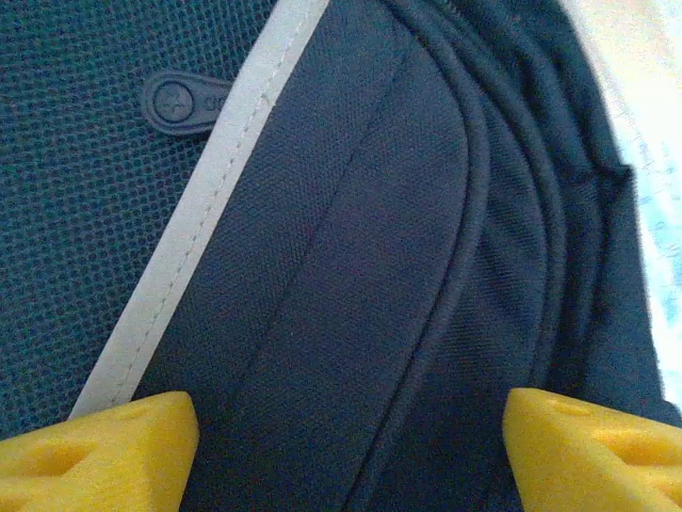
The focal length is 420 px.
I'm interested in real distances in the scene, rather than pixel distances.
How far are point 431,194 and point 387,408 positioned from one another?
5.5 cm

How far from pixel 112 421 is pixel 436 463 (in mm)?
79

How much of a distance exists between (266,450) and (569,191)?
111 millimetres

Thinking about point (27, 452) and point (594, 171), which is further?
point (594, 171)

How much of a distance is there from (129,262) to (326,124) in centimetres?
5.6

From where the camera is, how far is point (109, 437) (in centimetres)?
7.0

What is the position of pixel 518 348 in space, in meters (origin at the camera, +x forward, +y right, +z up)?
(0.114, 0.048, -0.025)

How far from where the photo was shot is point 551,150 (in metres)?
0.125

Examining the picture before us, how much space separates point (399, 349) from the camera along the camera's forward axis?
0.338 feet

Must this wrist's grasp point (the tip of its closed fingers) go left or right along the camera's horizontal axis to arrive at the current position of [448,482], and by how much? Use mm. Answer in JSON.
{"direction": "right", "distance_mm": 27}

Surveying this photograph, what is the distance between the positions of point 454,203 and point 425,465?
0.069m

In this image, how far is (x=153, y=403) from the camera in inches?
3.16

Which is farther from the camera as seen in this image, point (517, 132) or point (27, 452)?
point (517, 132)

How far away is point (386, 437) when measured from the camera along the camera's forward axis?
0.102m

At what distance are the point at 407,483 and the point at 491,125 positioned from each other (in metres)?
0.099

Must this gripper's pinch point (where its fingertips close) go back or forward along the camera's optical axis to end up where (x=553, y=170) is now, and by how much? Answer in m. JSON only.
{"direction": "forward", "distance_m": 0.031}

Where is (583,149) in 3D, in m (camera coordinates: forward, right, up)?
(0.126, 0.073, 0.032)

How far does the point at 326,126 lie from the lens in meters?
0.101

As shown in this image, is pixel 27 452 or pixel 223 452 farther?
pixel 223 452

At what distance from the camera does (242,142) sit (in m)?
0.096

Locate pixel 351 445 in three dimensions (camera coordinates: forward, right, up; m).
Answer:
(0.100, 0.002, -0.045)

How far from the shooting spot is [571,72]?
0.405ft

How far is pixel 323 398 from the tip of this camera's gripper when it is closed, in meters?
0.008

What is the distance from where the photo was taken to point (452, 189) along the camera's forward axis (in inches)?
4.27

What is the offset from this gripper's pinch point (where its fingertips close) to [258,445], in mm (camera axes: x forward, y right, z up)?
(2, -21, -8)
